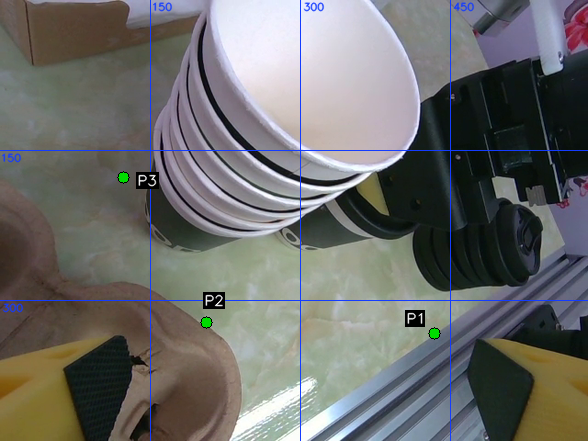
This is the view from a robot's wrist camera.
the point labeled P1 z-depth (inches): 15.4
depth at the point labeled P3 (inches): 10.5
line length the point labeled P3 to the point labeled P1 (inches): 13.5
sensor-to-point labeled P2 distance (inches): 10.6
